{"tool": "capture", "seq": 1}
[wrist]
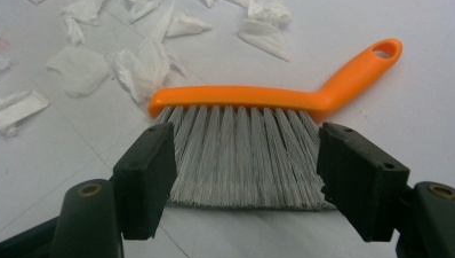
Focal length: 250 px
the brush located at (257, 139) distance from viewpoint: 15 cm
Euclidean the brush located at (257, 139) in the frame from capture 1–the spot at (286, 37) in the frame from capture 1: 12 cm
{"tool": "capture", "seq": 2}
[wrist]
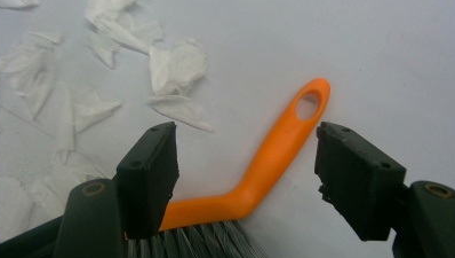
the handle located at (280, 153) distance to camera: 17 cm
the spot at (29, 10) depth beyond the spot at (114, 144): 3 cm
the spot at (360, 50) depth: 20 cm
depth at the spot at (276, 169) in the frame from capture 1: 14 cm
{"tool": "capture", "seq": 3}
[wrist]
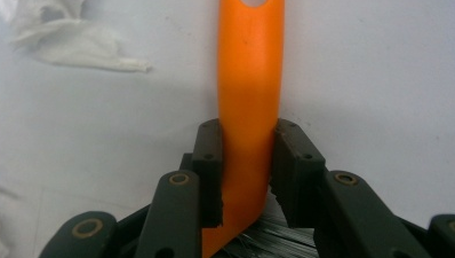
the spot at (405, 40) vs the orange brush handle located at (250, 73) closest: the orange brush handle located at (250, 73)
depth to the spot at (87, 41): 10 cm
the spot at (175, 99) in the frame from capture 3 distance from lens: 11 cm
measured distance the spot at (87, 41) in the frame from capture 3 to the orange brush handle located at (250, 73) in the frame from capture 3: 7 cm
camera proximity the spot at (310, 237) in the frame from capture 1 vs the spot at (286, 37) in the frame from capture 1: the spot at (310, 237) in the frame from capture 1
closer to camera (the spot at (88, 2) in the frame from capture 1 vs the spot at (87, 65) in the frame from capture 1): the spot at (87, 65) in the frame from capture 1
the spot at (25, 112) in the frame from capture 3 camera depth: 11 cm
